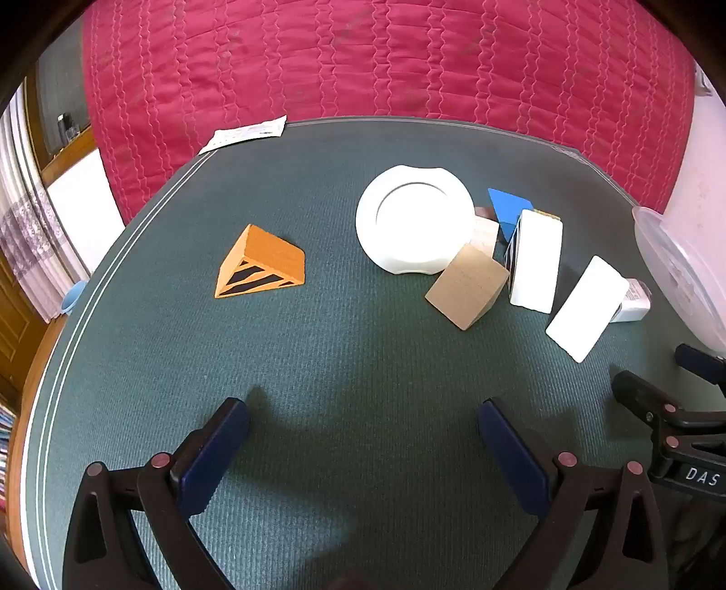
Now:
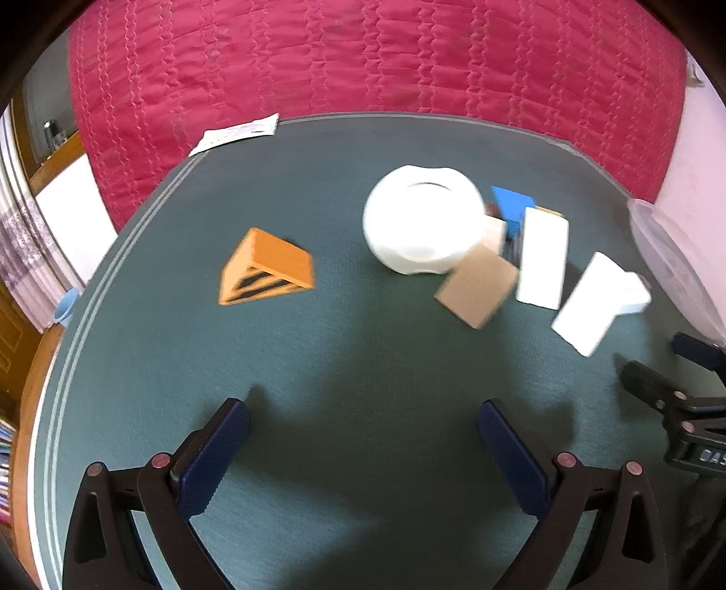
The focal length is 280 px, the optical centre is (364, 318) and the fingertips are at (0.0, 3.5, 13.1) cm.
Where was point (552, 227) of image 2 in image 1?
[546, 229]
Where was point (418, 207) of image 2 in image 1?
[408, 207]
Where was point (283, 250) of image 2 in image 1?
[276, 246]
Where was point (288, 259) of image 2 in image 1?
[280, 255]
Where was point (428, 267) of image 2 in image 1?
[418, 268]
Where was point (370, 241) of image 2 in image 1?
[362, 240]
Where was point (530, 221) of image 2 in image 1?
[525, 223]
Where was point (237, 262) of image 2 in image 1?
[233, 256]
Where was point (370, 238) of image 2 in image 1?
[361, 237]
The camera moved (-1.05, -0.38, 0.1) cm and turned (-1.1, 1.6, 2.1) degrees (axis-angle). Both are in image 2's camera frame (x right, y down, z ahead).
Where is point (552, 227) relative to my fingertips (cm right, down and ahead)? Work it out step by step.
In image 1: (546, 229)
Lens distortion: too large to triangulate
Depth ~ 13.6 cm
Right of the camera ~ 11.4 cm
Down from the camera ~ -5.5 cm
From the fingertips = (right, down, depth) - fingertips = (11.4, -5.5, 13.6) - (0.0, 3.5, 13.1) = (11.4, -9.0, 0.5) cm
Is that point where the fingertips would close? no
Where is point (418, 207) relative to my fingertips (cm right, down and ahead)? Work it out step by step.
In image 1: (408, 207)
Lens distortion: small
Without the rotation = (408, 207) rotated by (1.1, -1.6, -2.1) degrees = (396, 200)
Disparity in x = 396 - 418 = -22 px
Pixels from centre = 396 - 364 = 32 px
Depth = (focal length * move right - pixels from centre * move ahead) / disparity = (280 * (-1.05) - 32 * 0.1) / (-22) = (-294 - 3.2) / (-22) = -297.2 / (-22) = 13.5 cm
Right of the camera ~ 2.8 cm
Down from the camera ~ -5.7 cm
From the fingertips = (right, down, depth) - fingertips = (2.8, -5.7, 13.5) - (0.0, 3.5, 13.1) = (2.8, -9.2, 0.4) cm
Is that point where the fingertips would close? no
